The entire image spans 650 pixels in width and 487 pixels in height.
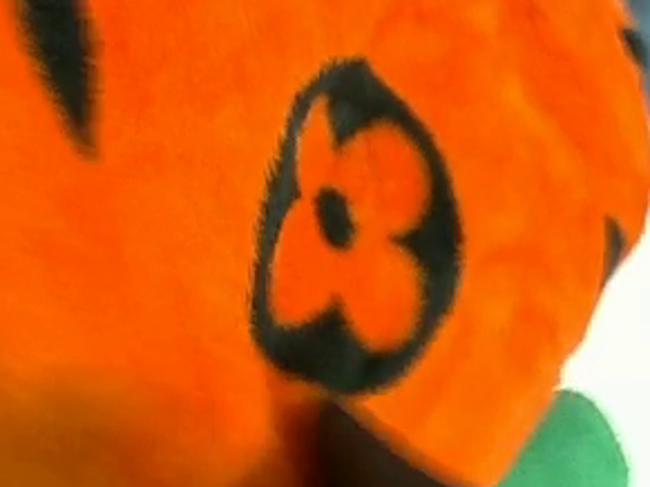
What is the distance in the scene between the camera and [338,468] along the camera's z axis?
4.57 inches

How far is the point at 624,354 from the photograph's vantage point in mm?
300

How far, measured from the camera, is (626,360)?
0.30 metres

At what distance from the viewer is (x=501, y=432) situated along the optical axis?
16.4 cm

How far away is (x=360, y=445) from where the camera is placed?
0.384 ft
